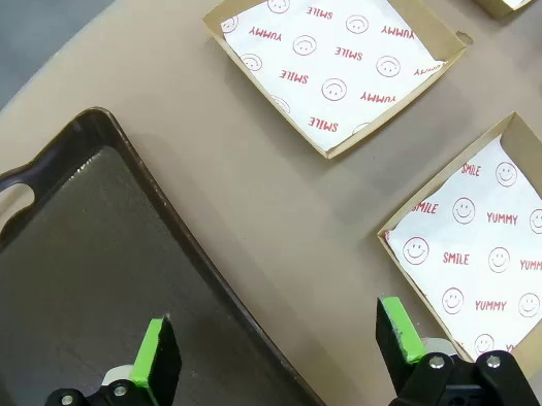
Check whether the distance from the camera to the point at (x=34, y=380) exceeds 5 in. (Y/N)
Y.

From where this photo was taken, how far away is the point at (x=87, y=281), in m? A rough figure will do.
0.26 m.

